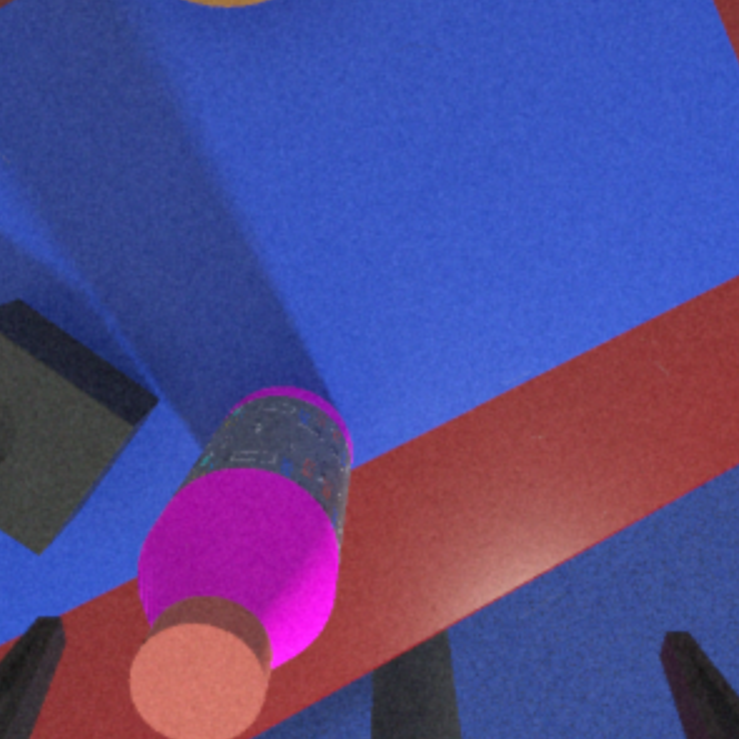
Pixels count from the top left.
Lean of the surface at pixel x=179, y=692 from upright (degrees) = 90
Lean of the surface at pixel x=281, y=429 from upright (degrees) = 0
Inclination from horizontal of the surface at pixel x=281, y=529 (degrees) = 66
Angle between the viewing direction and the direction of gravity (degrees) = 13
